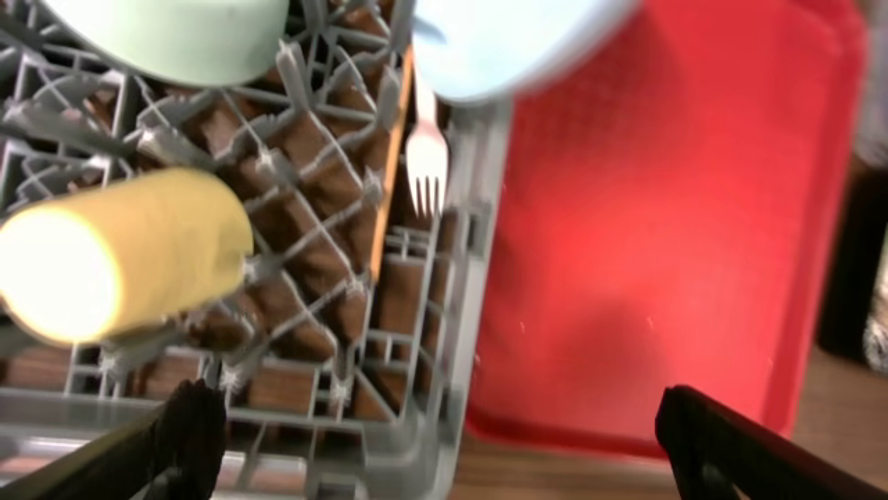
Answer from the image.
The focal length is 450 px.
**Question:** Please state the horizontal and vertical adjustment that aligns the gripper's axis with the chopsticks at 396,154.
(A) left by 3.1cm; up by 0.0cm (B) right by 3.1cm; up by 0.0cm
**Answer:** (A) left by 3.1cm; up by 0.0cm

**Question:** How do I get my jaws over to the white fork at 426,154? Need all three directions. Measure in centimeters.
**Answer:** left by 1.1cm; up by 0.3cm; forward by 20.5cm

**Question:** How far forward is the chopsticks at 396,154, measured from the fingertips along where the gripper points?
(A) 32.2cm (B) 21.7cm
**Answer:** (B) 21.7cm

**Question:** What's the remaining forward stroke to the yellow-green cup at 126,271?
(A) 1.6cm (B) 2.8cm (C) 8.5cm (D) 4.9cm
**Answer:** (C) 8.5cm

